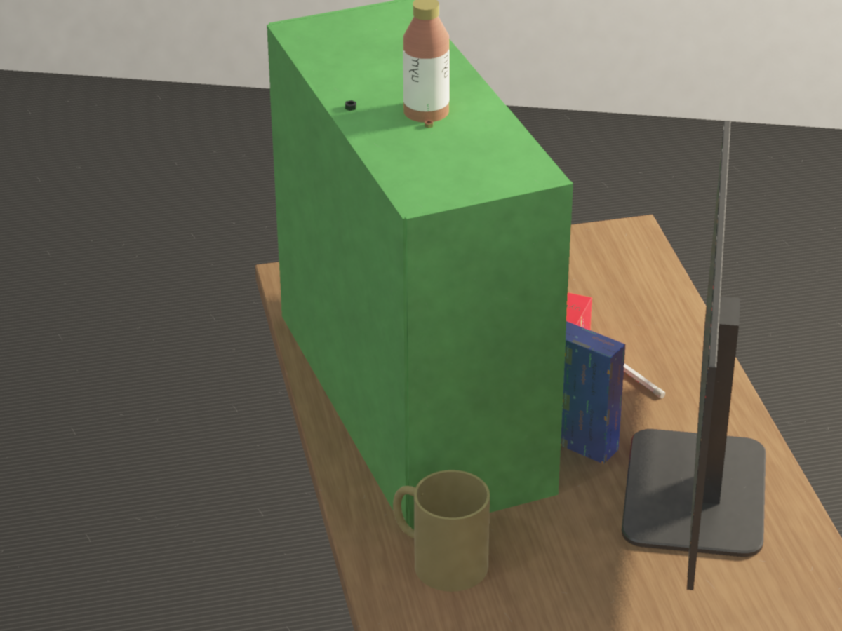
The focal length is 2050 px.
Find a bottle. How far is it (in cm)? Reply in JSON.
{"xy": [426, 64], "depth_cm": 234.0}
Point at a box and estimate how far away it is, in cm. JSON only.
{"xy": [592, 393], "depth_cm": 253.4}
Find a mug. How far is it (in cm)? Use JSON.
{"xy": [448, 528], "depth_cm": 234.1}
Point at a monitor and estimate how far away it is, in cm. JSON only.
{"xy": [674, 451], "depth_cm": 259.0}
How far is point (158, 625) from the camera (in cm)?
361.9
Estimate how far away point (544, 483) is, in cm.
251.8
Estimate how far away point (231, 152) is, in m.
4.931
